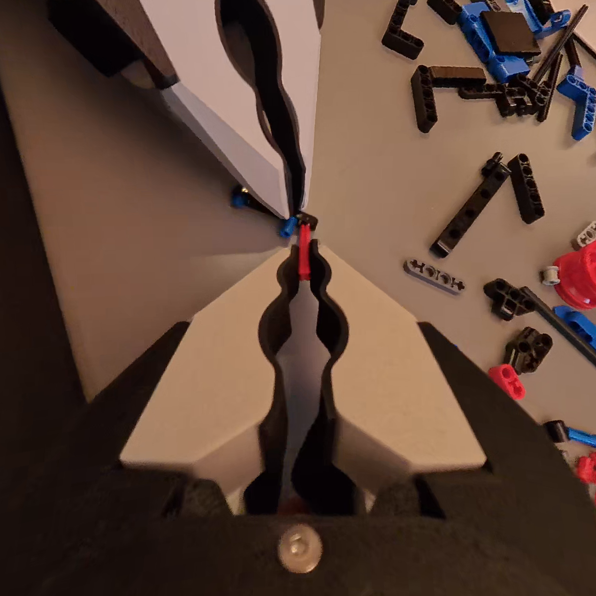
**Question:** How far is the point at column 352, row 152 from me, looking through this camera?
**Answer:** 188mm from the camera.

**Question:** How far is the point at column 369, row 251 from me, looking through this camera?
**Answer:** 174mm from the camera.

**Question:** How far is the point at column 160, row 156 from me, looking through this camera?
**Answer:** 164mm from the camera.

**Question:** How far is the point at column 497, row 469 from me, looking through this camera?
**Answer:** 63mm from the camera.

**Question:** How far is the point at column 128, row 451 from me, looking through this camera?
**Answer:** 66mm from the camera.

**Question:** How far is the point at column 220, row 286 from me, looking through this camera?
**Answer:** 155mm from the camera.

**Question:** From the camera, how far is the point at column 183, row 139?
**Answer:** Roughly 169mm.

